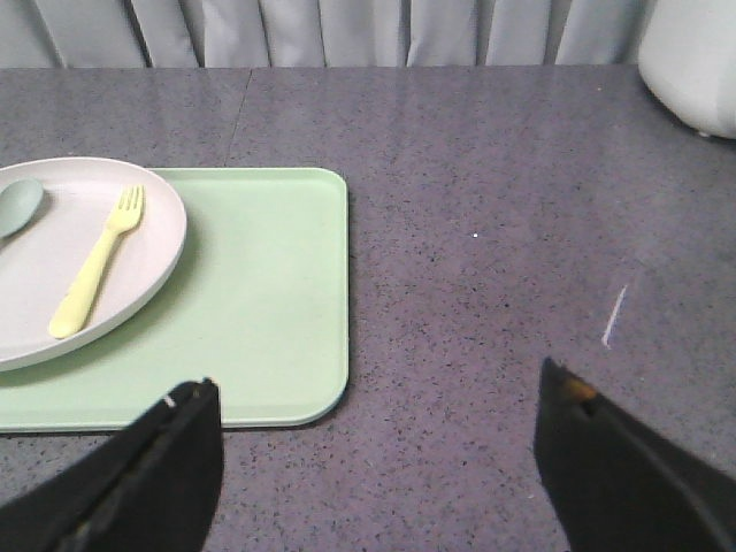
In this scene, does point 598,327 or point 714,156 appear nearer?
point 598,327

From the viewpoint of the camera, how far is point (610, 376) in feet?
1.205

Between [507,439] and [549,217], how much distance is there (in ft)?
0.730

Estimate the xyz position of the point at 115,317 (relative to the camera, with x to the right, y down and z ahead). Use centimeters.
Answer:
(-16.2, 3.6, 37.2)

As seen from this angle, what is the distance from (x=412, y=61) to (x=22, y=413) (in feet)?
1.848

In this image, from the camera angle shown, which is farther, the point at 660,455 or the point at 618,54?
the point at 618,54

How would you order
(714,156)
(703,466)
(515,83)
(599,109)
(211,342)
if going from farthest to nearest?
(515,83) > (599,109) > (714,156) > (211,342) > (703,466)

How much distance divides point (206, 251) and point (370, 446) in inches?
8.42

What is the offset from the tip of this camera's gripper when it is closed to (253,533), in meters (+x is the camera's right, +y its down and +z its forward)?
(-0.060, 0.108, 0.179)

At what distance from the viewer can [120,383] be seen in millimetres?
362

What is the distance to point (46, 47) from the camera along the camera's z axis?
27.08 inches

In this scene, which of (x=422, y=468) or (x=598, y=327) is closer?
(x=422, y=468)

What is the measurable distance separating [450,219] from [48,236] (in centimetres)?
33.2

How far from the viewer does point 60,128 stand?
598 millimetres

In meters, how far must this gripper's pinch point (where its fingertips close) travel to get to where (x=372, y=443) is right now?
0.228

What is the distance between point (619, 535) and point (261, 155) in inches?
20.45

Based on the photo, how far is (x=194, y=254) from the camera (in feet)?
1.484

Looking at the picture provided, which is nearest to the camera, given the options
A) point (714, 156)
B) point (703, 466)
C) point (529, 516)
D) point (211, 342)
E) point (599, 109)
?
point (703, 466)

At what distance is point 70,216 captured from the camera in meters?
0.485

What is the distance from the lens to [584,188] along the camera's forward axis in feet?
1.709

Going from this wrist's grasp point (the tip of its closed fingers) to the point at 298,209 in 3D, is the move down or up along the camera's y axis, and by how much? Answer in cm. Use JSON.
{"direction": "up", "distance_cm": 7.8}

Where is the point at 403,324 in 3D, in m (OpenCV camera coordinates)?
(0.027, 0.044, 0.399)

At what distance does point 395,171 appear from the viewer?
542 millimetres

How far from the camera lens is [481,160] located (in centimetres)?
55.5

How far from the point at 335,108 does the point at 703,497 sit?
1.978 ft

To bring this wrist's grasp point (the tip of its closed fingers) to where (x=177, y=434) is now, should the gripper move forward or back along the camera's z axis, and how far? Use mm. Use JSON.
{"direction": "back", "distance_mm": 23}

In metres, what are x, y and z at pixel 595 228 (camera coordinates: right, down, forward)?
(0.194, -0.029, 0.479)
